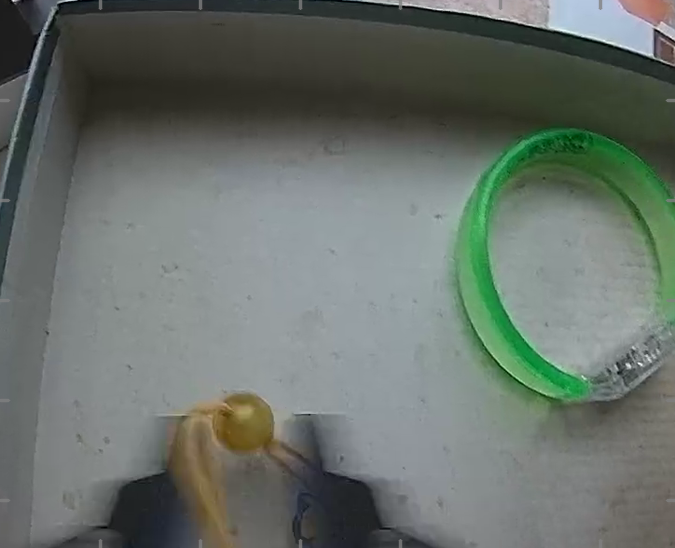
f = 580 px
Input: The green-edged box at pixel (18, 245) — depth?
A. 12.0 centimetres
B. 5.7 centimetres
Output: A.
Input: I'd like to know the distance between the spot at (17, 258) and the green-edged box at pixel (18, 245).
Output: 0.3 centimetres
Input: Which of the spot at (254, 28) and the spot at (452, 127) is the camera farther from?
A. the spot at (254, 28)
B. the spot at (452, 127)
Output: B.
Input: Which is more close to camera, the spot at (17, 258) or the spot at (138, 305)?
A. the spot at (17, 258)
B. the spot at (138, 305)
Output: A.
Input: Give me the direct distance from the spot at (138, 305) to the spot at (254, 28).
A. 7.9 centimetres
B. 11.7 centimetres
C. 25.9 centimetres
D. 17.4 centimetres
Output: A.
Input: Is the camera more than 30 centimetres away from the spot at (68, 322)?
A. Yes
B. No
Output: B.
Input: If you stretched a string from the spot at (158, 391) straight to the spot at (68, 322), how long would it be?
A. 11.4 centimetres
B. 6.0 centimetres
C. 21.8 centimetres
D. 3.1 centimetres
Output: D.
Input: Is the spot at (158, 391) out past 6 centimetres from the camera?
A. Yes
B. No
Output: A.
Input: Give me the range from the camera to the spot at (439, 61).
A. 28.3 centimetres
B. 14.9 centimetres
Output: B.
